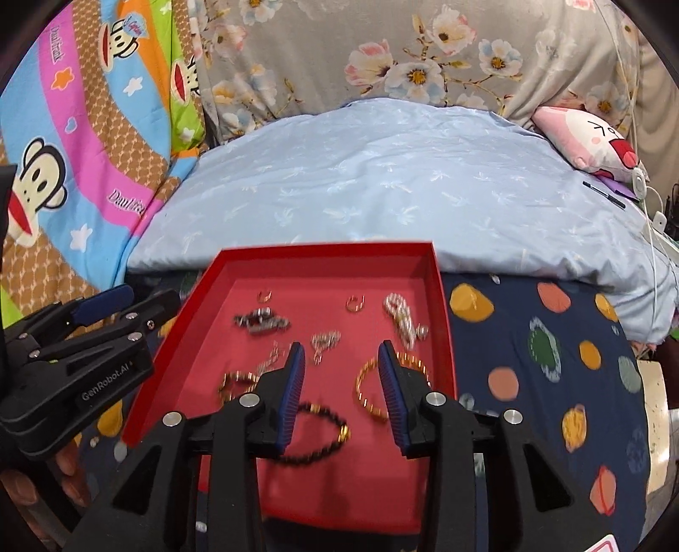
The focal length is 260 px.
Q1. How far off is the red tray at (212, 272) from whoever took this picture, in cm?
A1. 27

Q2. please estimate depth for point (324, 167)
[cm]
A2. 47

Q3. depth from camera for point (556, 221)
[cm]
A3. 29

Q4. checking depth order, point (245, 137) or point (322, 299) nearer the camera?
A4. point (322, 299)

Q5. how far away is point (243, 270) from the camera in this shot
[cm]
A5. 30

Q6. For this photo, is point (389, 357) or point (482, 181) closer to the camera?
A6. point (389, 357)

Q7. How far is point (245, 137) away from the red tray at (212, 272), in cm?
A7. 72

